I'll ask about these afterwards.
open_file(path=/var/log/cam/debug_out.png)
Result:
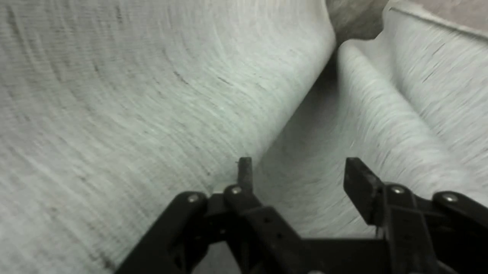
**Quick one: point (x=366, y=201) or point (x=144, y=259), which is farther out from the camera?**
point (x=366, y=201)

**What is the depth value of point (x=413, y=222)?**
approx. 3.7 in

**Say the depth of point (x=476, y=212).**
approx. 4.2 in

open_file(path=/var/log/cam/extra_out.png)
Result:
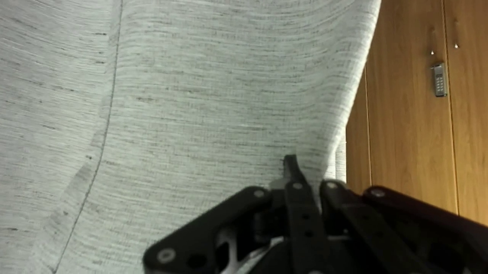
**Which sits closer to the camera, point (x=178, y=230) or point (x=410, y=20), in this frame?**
point (x=178, y=230)

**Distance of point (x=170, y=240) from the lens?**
approx. 3.6 in

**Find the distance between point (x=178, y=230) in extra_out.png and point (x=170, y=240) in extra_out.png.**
approx. 0.2 in

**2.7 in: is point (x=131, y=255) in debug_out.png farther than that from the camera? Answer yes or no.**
yes

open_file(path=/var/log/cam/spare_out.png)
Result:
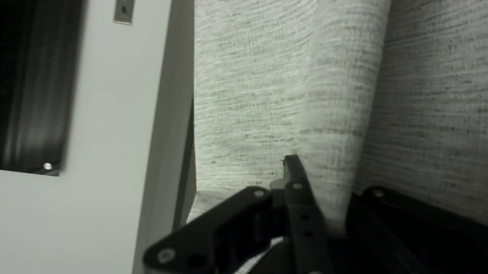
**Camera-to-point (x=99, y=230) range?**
approx. 48.3 in

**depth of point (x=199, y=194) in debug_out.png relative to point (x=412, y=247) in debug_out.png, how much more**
approx. 1.5 in

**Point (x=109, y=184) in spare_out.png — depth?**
approx. 48.0 in

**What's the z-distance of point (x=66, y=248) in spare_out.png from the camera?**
approx. 47.7 in

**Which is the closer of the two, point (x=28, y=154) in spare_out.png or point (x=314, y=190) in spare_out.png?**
point (x=314, y=190) in spare_out.png

